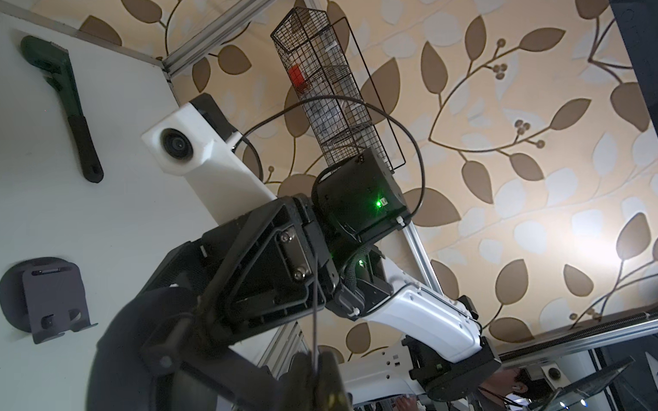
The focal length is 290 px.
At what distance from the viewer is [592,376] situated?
0.61 m

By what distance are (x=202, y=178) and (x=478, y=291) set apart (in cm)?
75.7

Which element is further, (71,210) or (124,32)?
(124,32)

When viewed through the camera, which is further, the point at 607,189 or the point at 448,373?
the point at 607,189

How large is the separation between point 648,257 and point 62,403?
3.529ft

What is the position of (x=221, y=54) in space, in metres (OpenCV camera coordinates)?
(-0.297, -0.388, 0.774)

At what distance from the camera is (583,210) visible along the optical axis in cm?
67.7

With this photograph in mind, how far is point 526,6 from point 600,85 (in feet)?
0.72

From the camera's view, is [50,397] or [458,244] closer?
[50,397]

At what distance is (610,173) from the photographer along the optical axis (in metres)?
0.66

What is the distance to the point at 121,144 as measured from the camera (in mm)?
516

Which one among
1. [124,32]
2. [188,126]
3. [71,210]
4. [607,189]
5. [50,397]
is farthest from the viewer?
[607,189]

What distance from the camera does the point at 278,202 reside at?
0.17 metres

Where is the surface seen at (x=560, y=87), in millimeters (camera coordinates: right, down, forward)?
(497, -238, 644)

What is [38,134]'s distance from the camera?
15.40 inches

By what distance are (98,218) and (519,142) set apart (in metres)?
0.84

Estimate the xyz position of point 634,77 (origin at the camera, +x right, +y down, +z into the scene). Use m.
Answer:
(0.622, -0.246, 0.617)

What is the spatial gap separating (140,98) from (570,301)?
1079mm

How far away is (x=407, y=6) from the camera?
0.67 meters

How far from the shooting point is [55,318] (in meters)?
0.32

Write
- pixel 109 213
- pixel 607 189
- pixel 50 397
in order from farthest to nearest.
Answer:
pixel 607 189, pixel 109 213, pixel 50 397

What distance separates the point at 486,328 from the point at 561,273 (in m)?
0.21

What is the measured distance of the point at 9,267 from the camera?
0.31 meters
